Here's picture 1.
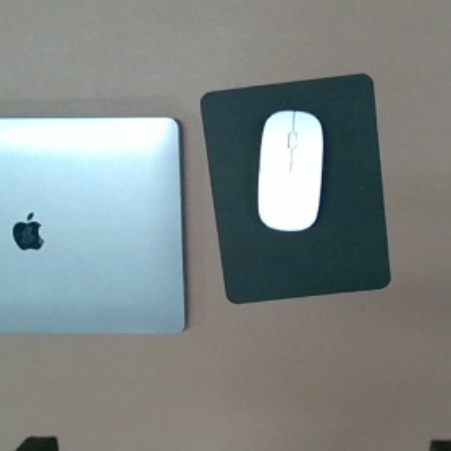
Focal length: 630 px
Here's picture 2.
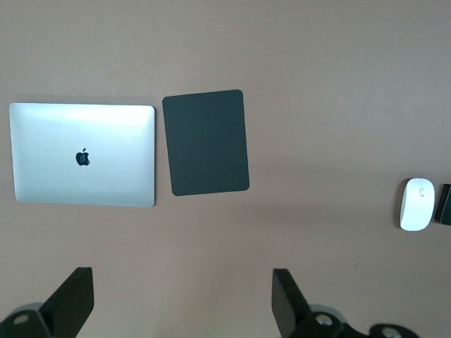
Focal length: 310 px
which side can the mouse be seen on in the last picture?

right

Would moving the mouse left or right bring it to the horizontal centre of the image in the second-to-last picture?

left

